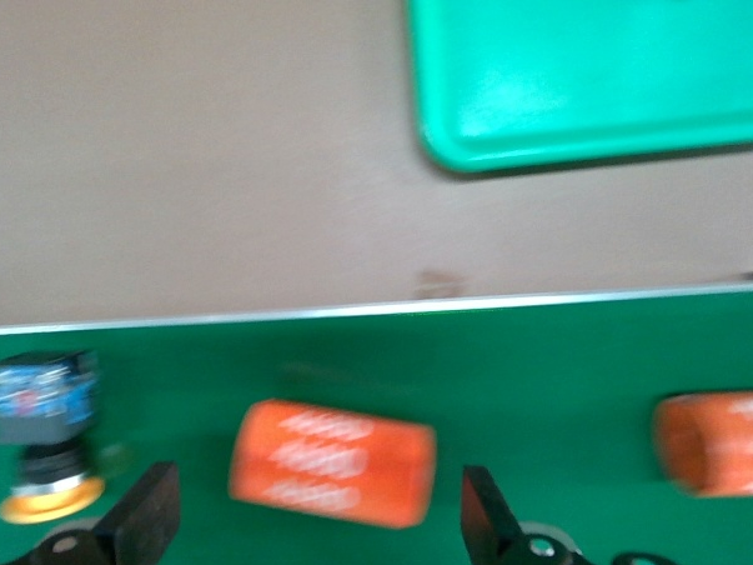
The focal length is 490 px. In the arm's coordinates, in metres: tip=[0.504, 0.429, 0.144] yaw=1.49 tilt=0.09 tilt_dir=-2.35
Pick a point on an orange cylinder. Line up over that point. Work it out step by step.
Orange cylinder: at (332, 464)
Where the gripper would land: (337, 434)
Gap right in the image: about -0.001 m
Gap up in the image: about -0.010 m
Image right, in the arm's axes = (cos(yaw), sin(yaw)) = (cos(1.49), sin(1.49)) = (0.081, 0.997)
Image up, in the arm's axes = (-sin(yaw), cos(yaw)) = (-0.997, 0.081)
Move = gap right * image right + gap up * image up = -0.001 * (0.081, 0.997) + (-0.010) * (-0.997, 0.081) = (0.010, -0.002) m
Target = tip + move = (0.504, 0.429) + (0.010, -0.002) = (0.514, 0.427) m
Distance to move = sqrt(0.010^2 + (-0.002)^2) = 0.010 m
Lined up before the move (within 0.02 m)? 0.010 < 0.02, so yes
